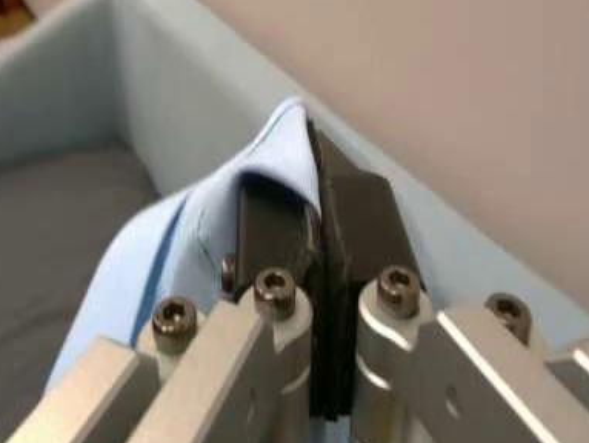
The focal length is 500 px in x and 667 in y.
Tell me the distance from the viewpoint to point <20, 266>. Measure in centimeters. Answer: I'd estimate 101.2 cm.
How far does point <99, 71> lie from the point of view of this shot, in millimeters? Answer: Around 1300 mm.
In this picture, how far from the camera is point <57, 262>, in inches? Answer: Depth: 40.7 in.
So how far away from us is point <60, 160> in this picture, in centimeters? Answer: Roughly 129.4 cm from the viewpoint.
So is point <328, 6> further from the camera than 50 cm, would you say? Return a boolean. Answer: true
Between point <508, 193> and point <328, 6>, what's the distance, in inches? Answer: Estimated: 14.7 in.
